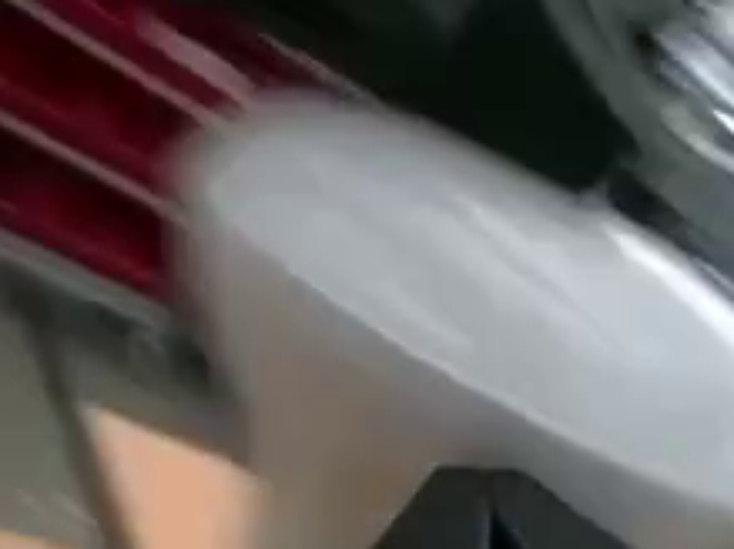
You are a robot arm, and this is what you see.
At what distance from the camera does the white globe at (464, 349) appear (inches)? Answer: It's about 5 inches away.
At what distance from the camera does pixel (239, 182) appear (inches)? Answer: It's about 5 inches away.
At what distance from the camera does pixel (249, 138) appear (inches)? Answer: It's about 5 inches away.
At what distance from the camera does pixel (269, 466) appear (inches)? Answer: It's about 5 inches away.
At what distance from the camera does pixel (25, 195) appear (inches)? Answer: It's about 139 inches away.
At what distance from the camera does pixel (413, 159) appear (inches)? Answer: It's about 6 inches away.
